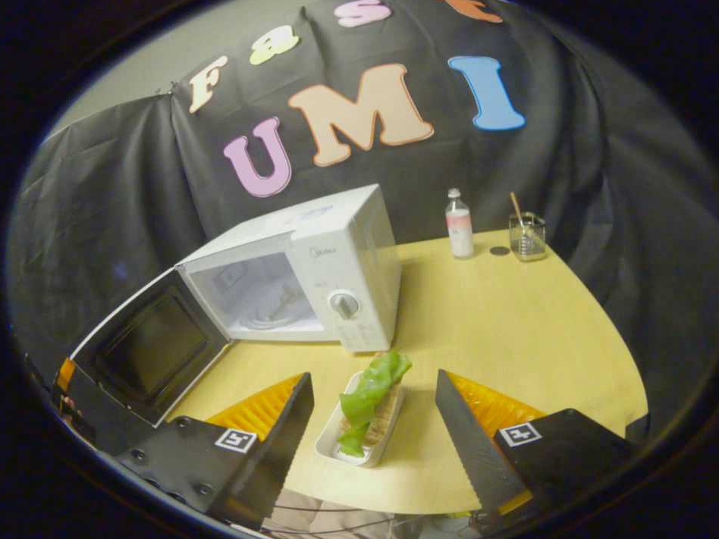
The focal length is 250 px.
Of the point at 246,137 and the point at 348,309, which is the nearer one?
the point at 348,309

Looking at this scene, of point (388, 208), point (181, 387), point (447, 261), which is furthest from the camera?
point (388, 208)

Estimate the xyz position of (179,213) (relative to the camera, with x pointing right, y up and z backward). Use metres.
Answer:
(-0.802, 0.287, -0.837)

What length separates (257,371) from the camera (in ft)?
1.335

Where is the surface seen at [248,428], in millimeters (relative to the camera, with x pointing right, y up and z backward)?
(-48, -75, -73)

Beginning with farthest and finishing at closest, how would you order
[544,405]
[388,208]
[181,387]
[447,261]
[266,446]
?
[388,208]
[447,261]
[181,387]
[544,405]
[266,446]

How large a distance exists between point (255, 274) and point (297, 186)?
0.352 metres

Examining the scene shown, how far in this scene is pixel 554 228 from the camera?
0.603 metres

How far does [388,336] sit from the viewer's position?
0.364m

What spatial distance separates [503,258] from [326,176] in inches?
22.73

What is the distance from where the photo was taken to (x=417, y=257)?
0.679m

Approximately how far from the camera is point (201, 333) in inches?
16.71

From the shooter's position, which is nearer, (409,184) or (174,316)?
(174,316)

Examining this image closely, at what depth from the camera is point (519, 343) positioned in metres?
0.301

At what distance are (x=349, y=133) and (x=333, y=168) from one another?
0.134 metres

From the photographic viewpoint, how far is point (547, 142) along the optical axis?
449mm

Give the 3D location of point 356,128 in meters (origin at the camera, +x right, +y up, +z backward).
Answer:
(-0.013, 0.459, -0.591)

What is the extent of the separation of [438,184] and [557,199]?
1.321 ft

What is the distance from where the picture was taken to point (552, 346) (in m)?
0.266

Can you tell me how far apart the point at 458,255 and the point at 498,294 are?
211 millimetres

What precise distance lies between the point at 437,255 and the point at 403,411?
49.5 cm

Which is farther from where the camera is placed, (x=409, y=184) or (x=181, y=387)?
(x=409, y=184)

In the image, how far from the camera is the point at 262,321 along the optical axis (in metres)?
0.478
